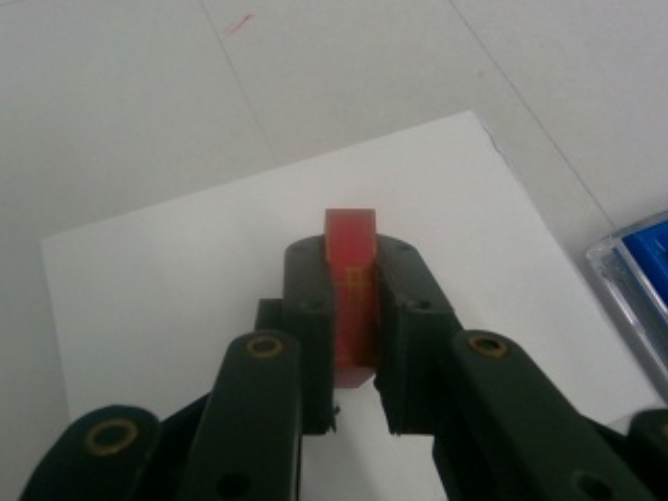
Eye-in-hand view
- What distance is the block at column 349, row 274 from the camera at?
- ~0.096 m
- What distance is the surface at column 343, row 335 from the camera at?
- ~0.090 m
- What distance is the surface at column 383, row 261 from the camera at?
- ~0.094 m
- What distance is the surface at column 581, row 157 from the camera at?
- ~0.160 m
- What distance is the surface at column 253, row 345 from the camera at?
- ~0.072 m
